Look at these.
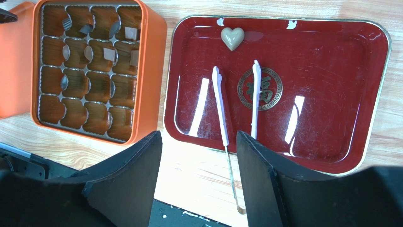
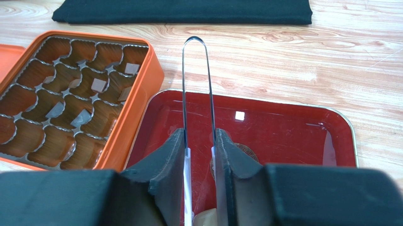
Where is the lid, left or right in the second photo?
Left.
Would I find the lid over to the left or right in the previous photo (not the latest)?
Left.
